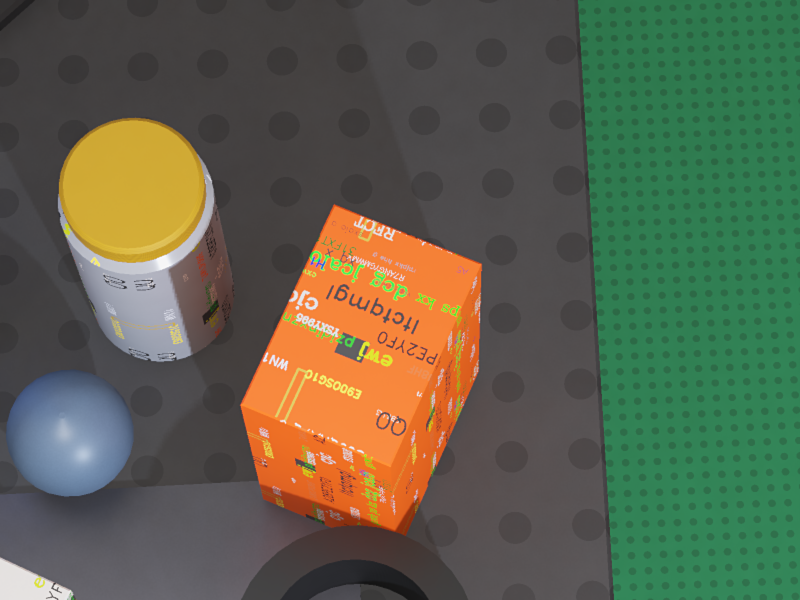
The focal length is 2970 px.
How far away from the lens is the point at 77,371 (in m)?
1.325

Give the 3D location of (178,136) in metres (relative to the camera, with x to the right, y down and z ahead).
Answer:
(-0.093, -0.068, 1.245)

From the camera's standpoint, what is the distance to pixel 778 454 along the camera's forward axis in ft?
7.279

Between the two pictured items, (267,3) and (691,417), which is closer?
(267,3)

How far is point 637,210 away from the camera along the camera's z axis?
2281mm

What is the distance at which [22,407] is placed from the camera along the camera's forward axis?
131.2 cm

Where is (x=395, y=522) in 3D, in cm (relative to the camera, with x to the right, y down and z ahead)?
(-0.2, 9.6, 128.3)

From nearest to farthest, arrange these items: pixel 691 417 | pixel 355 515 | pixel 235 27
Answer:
pixel 355 515
pixel 235 27
pixel 691 417

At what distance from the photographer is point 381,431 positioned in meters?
1.196

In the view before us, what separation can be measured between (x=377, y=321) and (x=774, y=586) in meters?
1.037

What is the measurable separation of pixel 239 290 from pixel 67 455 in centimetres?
12.9

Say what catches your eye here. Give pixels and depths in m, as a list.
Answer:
- ball (69, 433): 1.301 m
- jar (146, 238): 1.231 m

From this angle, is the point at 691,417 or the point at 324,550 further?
the point at 691,417

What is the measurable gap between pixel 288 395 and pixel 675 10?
119.1 centimetres

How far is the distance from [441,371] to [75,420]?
0.176 metres

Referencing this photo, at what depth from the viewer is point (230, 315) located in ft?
4.522

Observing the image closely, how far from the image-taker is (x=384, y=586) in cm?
133.0

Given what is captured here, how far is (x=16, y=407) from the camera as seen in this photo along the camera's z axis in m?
1.316
